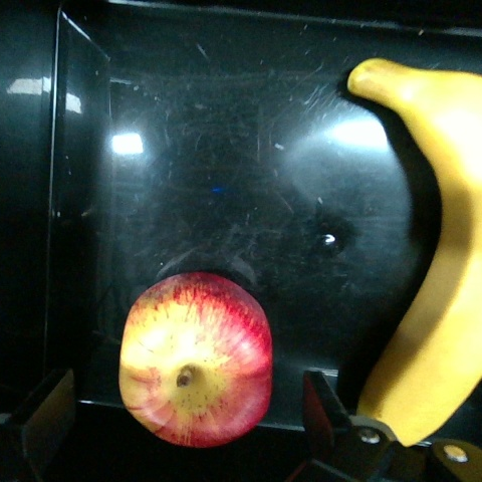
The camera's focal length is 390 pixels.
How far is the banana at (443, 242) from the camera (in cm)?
17.8
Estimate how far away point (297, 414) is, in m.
0.22
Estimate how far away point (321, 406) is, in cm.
12.4
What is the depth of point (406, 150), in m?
0.20
